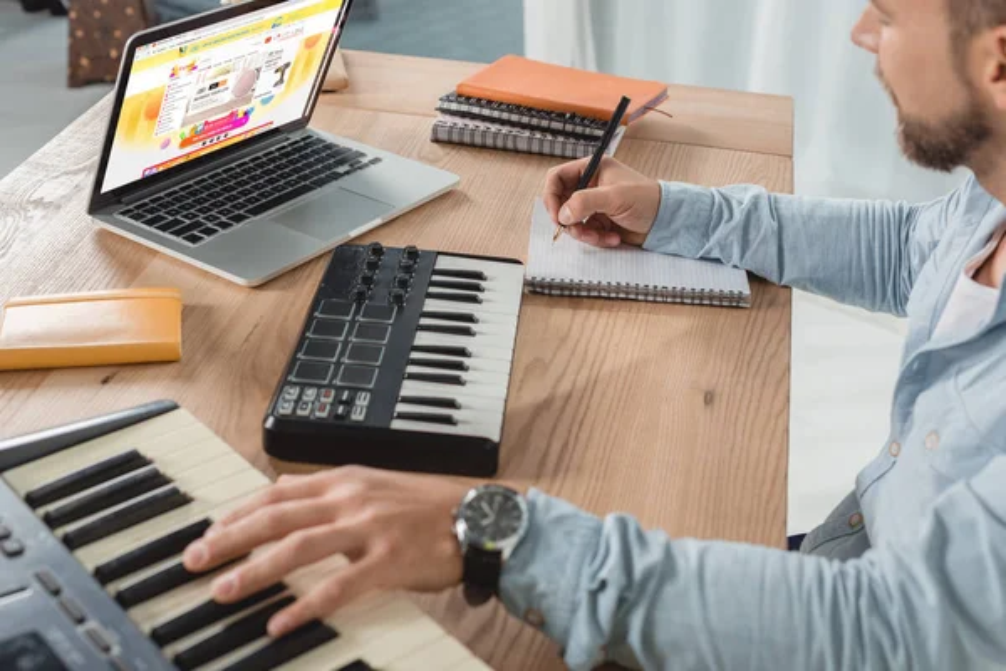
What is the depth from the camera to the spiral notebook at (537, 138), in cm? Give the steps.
Opposite edges: (430, 130), (619, 146)
Real size across the view ≈ 24.2 cm
Apparent size = sqrt((619 - 430)^2 + (146 - 130)^2) = 190 px
Focal length ≈ 1120 px
Distance = focal length * real size / apparent size = 1120 * 24.2 / 190 = 142.7 cm
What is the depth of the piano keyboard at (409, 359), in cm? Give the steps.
Opposite edges: (272, 397), (503, 424)
Real size across the view ≈ 19.6 cm
Apparent size = sqrt((503 - 272)^2 + (424 - 397)^2) = 233 px
Distance = focal length * real size / apparent size = 1120 * 19.6 / 233 = 94.2 cm
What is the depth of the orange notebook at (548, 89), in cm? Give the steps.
Opposite edges: (475, 73), (657, 105)
Real size across the view ≈ 25.0 cm
Apparent size = sqrt((657 - 475)^2 + (105 - 73)^2) = 185 px
Distance = focal length * real size / apparent size = 1120 * 25.0 / 185 = 151.4 cm
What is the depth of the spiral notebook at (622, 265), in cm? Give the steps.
Opposite edges: (530, 229), (749, 306)
Real size across the view ≈ 24.0 cm
Apparent size = sqrt((749 - 530)^2 + (306 - 229)^2) = 232 px
Distance = focal length * real size / apparent size = 1120 * 24.0 / 232 = 115.9 cm
